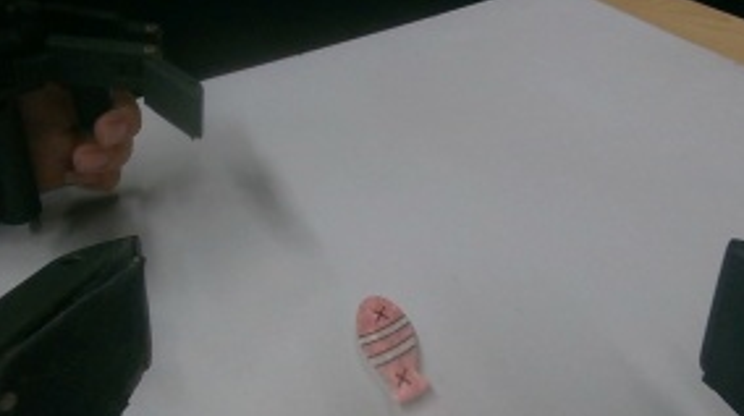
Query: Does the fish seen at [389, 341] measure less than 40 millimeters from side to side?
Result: Yes
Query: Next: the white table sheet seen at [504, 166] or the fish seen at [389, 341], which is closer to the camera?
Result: fish
